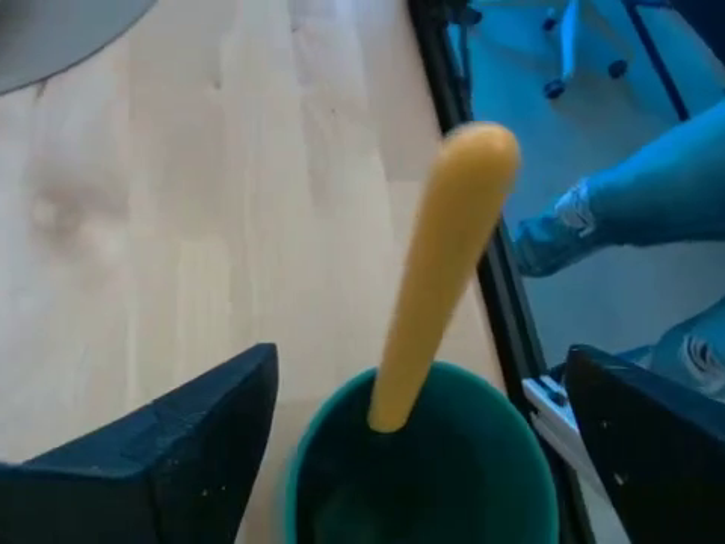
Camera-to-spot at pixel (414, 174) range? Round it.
It's about 0.32 meters away.

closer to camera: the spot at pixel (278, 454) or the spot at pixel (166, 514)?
The spot at pixel (166, 514) is nearer the lens.

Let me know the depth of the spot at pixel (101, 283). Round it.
Close to 0.23 meters.

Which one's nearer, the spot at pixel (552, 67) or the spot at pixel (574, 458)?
The spot at pixel (574, 458), I think.

